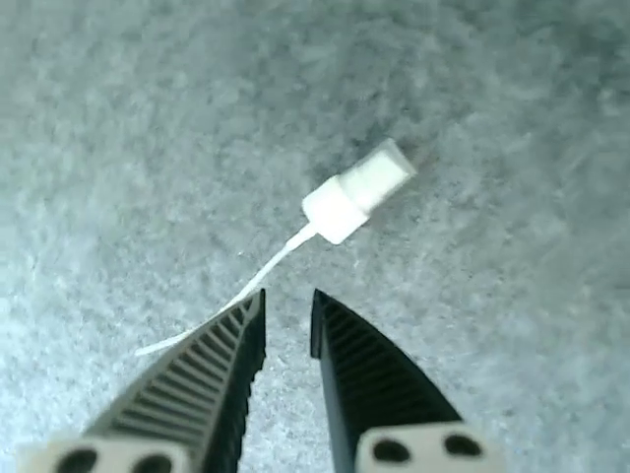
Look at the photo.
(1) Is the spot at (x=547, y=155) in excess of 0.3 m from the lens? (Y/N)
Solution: N.
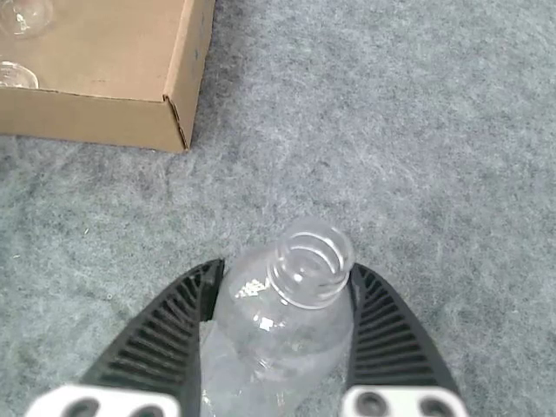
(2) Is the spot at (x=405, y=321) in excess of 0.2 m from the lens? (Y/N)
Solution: N.
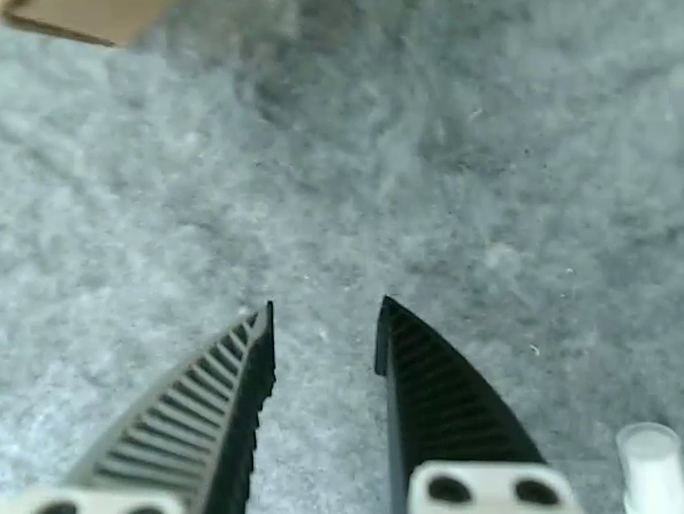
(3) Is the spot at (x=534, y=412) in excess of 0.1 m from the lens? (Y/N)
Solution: Y.
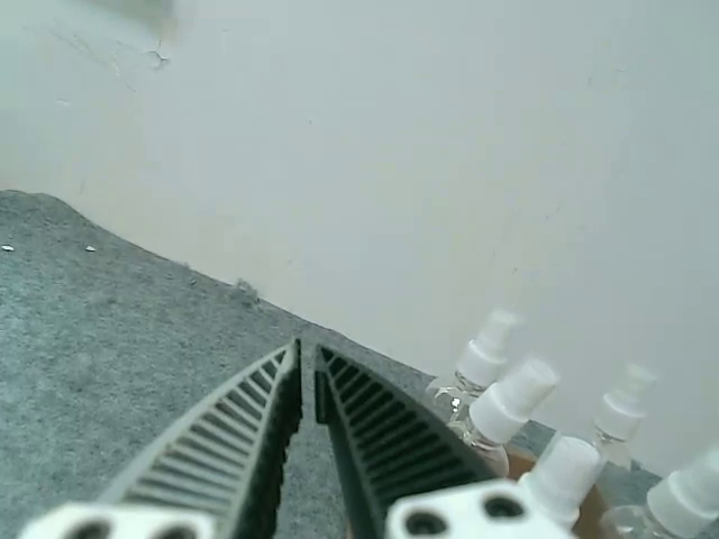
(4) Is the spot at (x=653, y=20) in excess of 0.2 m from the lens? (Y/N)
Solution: Y.
